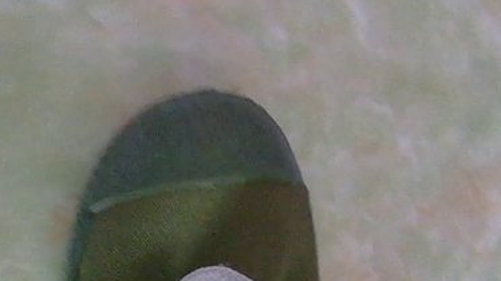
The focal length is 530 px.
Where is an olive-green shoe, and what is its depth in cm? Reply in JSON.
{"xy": [197, 188], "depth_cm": 19.1}
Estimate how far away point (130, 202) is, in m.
0.180
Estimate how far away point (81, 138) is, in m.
0.210
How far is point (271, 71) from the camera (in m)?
0.260
